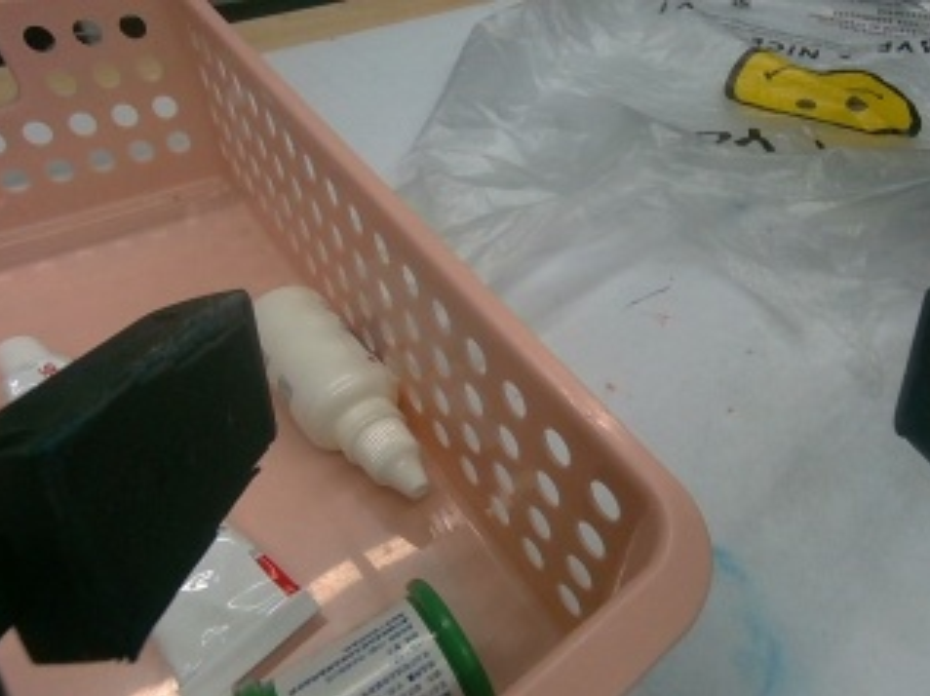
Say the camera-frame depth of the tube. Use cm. 16.1 centimeters.
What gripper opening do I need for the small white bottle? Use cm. 2.9 centimeters.
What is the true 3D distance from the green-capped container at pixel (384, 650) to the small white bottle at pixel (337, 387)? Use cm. 7.8 centimeters.
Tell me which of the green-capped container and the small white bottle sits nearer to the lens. The green-capped container.
